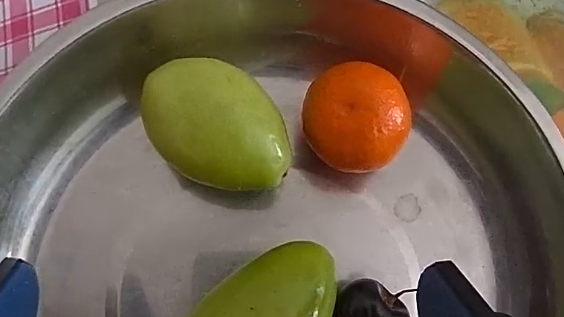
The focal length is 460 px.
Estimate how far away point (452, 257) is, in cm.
14.9
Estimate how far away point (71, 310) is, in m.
0.152
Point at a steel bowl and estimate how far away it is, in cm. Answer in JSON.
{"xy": [56, 180], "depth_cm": 16.4}
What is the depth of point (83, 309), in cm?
15.2
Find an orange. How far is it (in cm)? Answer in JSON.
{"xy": [357, 116], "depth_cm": 13.8}
